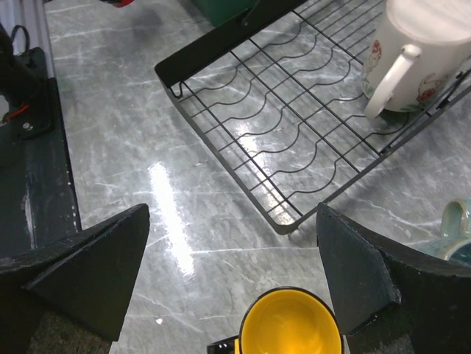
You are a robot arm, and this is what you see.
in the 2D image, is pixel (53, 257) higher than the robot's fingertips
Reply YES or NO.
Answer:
NO
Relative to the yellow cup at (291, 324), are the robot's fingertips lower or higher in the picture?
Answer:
higher
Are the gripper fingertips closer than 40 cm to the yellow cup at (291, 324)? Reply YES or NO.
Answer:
YES
